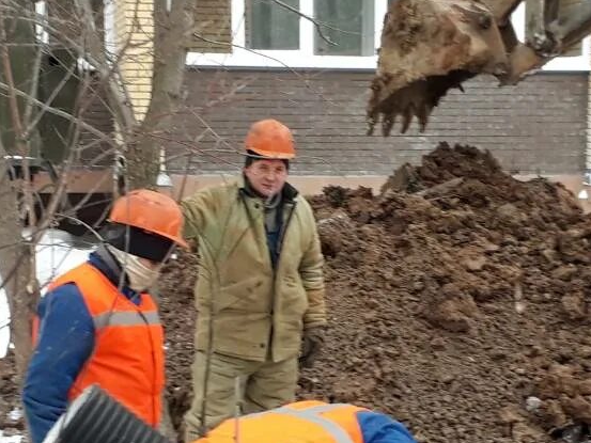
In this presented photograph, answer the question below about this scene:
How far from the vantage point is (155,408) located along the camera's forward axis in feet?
13.7

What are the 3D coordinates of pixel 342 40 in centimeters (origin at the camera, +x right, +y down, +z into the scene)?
(51, -194, 1315)

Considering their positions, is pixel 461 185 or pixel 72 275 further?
pixel 461 185

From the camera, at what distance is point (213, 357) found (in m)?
5.73

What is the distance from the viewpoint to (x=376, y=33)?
43.7 feet

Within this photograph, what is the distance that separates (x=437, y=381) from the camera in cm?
658

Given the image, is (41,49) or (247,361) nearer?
(41,49)

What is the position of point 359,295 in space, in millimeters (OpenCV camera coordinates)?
(381, 439, 7199)

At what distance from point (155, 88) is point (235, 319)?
52.1 inches

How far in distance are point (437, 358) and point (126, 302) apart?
10.2ft

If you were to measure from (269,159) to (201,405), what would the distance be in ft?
3.79

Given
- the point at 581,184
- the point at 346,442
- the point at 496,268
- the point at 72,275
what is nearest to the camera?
the point at 346,442

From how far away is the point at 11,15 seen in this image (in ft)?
14.6

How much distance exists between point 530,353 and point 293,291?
69.1 inches

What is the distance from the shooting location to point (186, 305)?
794 centimetres

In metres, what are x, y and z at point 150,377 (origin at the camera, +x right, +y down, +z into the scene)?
(-0.49, 0.53, 4.11)

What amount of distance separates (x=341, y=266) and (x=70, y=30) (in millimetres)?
3118

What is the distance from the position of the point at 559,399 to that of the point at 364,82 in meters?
7.14

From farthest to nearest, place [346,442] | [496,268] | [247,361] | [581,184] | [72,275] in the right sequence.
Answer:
[581,184] → [496,268] → [247,361] → [72,275] → [346,442]

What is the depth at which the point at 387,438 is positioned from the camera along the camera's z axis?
10.2 feet

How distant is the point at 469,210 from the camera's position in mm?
7788

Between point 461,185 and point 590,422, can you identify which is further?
point 461,185

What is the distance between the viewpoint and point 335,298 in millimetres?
7162
